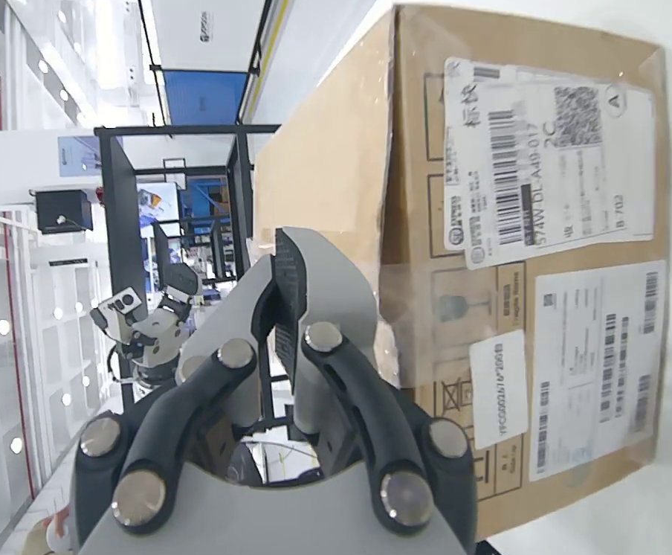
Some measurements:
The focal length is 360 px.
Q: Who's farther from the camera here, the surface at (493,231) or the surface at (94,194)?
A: surface at (94,194)
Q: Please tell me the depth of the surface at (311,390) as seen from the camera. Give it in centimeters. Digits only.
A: 8.6
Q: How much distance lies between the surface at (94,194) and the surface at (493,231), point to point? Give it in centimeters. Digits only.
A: 422.4
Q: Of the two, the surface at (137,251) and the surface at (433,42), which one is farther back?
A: surface at (137,251)
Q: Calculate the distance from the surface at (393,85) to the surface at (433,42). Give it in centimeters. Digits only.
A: 2.7
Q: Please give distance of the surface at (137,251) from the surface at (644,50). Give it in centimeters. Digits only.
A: 104.8
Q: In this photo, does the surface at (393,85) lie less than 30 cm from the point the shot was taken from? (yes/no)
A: Yes.
